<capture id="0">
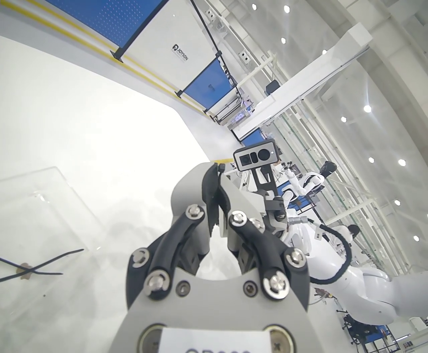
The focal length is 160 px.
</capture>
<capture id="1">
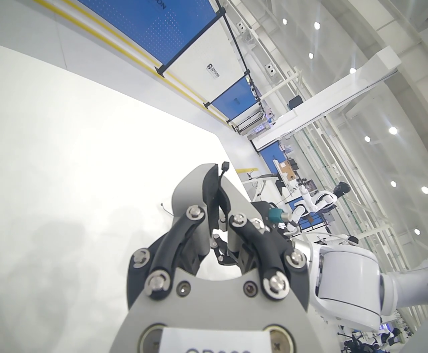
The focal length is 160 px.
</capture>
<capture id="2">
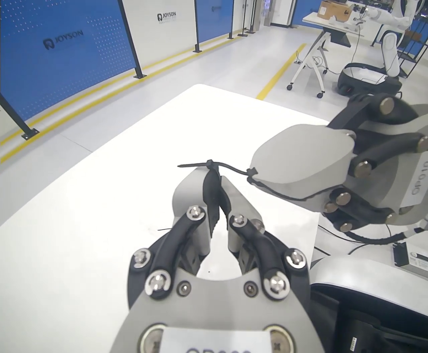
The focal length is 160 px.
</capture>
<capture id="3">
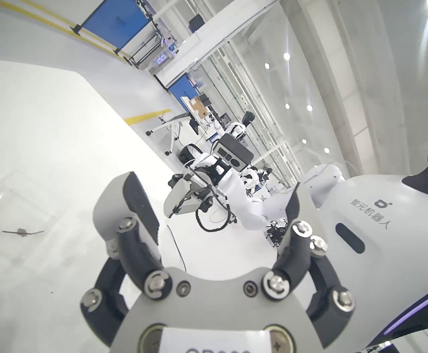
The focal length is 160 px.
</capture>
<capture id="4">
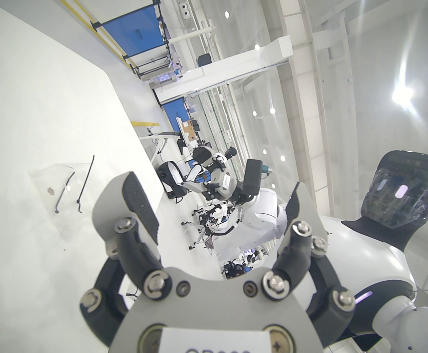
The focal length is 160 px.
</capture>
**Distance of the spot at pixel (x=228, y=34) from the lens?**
~189 in

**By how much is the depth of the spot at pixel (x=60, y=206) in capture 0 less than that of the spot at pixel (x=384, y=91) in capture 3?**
99 in

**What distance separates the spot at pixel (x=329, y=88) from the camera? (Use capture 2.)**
~87 in

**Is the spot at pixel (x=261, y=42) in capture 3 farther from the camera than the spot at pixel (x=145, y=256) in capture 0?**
yes

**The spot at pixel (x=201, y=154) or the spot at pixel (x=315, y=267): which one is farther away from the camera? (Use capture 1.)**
the spot at pixel (x=201, y=154)

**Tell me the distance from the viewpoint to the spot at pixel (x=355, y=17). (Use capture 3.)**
~89 in

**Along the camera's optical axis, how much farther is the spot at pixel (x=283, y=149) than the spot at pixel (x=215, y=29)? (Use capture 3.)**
~76 in

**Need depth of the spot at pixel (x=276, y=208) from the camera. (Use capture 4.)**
~17 in

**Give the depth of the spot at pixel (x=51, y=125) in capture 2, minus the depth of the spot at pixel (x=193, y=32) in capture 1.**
-16 in

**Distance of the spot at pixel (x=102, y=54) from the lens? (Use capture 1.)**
~55 in

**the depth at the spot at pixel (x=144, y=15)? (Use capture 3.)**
~116 in

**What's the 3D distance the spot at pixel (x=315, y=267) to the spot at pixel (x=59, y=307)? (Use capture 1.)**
~12 in

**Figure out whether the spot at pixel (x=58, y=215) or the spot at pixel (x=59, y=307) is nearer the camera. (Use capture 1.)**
the spot at pixel (x=59, y=307)

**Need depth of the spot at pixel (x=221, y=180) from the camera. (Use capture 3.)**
~14 in

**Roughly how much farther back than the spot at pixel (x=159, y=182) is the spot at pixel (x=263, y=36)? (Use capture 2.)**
~141 in

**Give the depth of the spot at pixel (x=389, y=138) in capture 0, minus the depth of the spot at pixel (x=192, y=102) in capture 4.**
-100 in

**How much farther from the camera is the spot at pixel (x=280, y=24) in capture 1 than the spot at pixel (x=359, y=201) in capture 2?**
175 in

